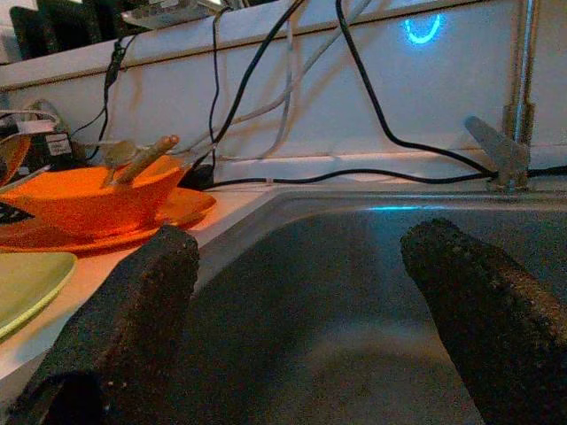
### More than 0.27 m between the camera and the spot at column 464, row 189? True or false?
True.

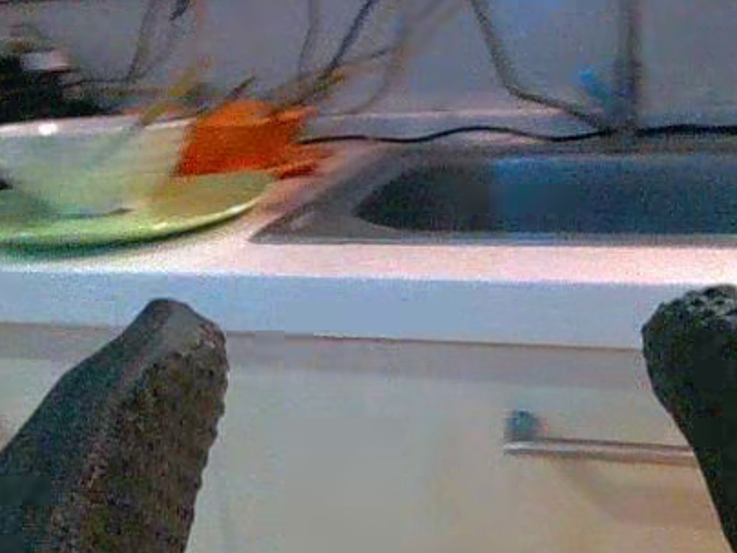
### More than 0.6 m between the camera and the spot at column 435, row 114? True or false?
True.

